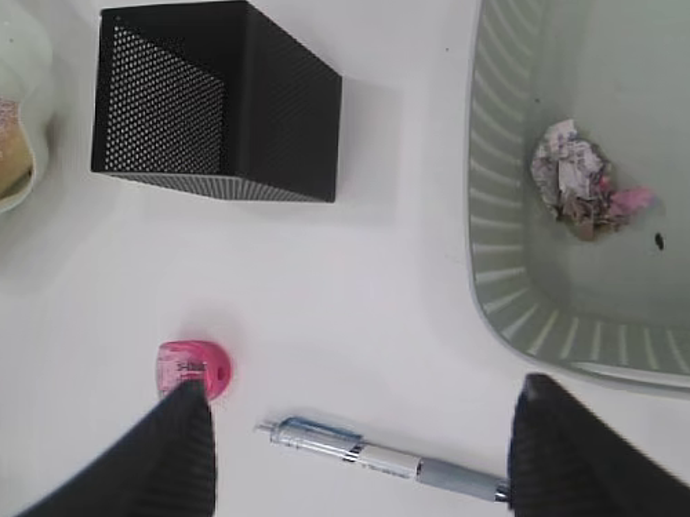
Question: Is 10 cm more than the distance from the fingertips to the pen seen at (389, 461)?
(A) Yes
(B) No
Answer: B

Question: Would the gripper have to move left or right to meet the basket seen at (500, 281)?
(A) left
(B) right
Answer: B

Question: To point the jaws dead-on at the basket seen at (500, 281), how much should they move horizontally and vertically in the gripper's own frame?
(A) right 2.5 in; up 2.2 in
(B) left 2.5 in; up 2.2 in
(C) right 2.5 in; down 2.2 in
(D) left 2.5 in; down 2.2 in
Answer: C

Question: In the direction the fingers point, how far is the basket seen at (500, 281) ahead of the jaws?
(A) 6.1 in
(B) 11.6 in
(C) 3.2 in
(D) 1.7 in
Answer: A

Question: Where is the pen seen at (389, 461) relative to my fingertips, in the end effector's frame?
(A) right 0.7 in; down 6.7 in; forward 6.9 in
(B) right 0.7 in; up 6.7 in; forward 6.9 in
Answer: A

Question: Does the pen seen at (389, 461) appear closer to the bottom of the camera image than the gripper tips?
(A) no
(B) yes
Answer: B

